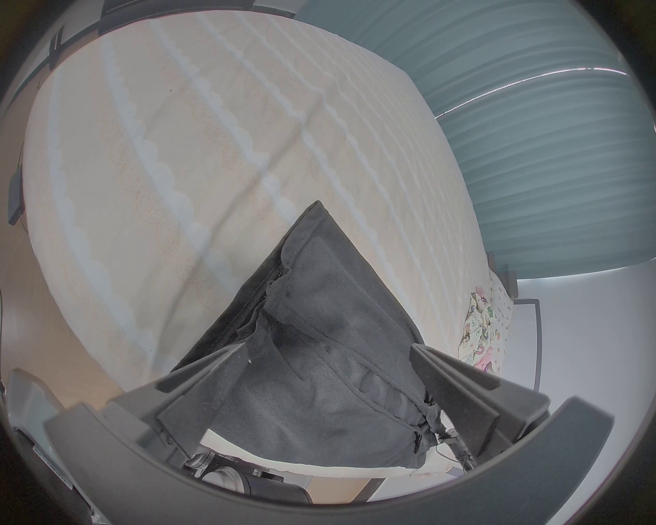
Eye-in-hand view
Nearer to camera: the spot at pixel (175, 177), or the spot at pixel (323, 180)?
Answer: the spot at pixel (175, 177)
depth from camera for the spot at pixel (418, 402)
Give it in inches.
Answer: about 9.8 inches
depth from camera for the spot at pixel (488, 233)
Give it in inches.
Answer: about 50.8 inches
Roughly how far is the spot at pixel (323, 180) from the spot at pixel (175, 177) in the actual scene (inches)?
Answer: about 5.6 inches
